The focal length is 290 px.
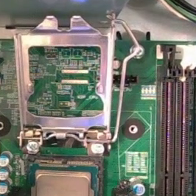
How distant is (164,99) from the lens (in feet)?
0.541

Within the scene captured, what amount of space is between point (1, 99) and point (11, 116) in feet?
0.037

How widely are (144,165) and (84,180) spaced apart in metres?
0.035

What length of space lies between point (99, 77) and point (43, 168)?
59 millimetres

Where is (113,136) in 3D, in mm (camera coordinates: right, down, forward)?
(8, 21, 165)

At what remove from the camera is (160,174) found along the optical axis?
0.168 m

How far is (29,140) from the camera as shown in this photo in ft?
0.527

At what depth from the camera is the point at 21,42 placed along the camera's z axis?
0.134 metres

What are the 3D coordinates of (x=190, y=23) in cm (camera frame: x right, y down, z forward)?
(5.3, -4.4, 17.9)

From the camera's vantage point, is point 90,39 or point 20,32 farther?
point 20,32

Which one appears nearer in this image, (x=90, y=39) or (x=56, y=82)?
(x=90, y=39)

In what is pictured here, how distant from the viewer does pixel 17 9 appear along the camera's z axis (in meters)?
0.128

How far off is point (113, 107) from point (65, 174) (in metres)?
0.045

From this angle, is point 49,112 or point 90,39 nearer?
point 90,39

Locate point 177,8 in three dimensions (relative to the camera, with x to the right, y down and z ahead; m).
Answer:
(0.042, -0.047, 0.160)

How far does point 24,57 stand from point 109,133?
6.1 centimetres

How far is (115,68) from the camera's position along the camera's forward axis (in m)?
0.158

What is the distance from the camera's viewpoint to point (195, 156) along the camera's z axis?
0.170 metres

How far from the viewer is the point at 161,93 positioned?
0.165m

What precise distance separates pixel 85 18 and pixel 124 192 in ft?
0.294

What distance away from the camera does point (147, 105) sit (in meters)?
0.169
